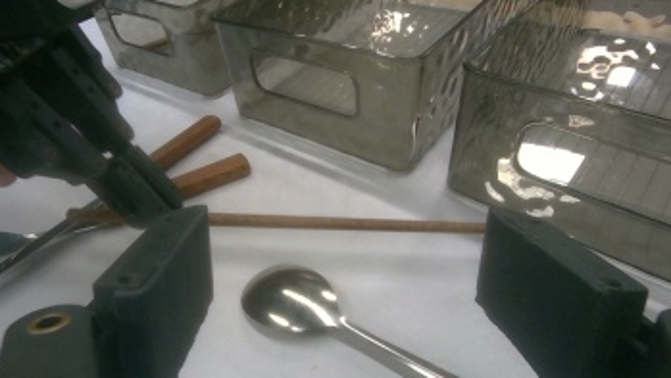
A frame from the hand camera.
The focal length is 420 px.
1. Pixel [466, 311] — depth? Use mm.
194 millimetres or so.
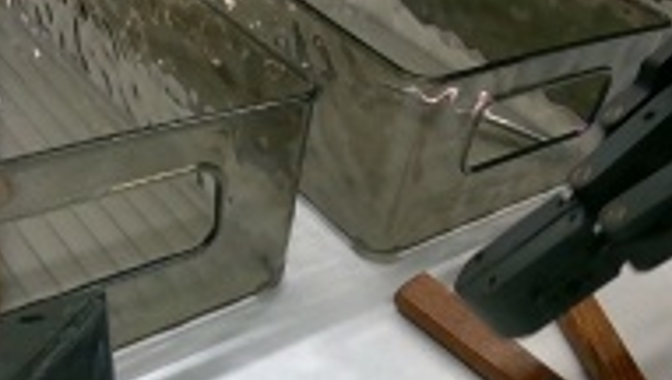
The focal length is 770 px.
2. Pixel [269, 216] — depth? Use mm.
241 millimetres or so.
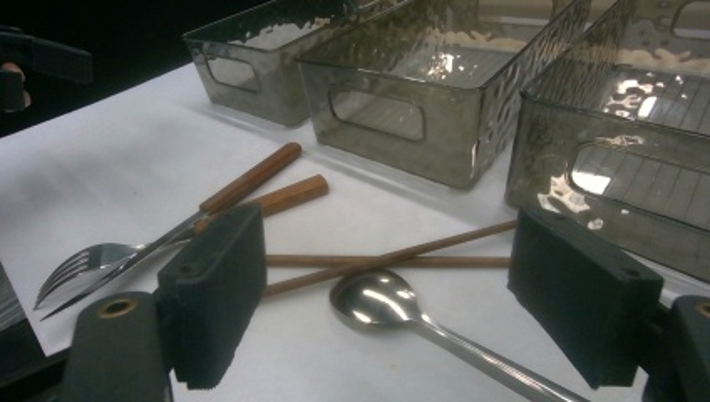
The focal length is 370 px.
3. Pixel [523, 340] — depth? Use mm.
173 millimetres or so.
